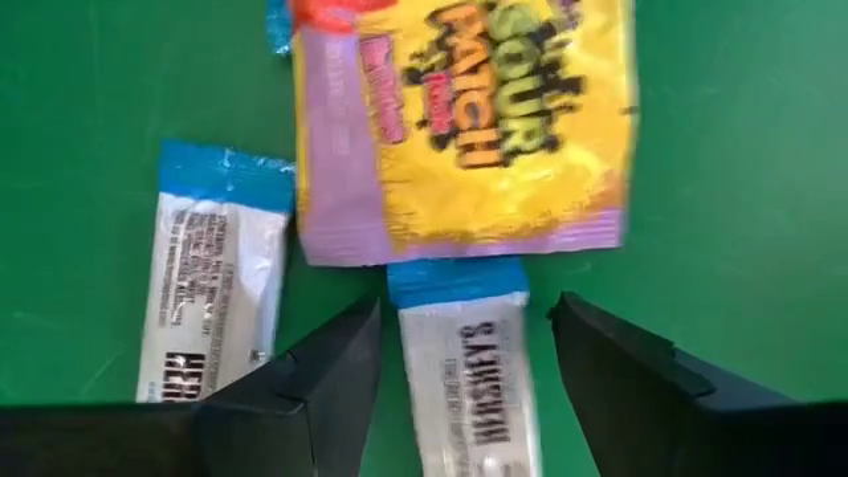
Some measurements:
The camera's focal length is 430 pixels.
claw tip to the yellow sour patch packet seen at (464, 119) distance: 4.7 cm
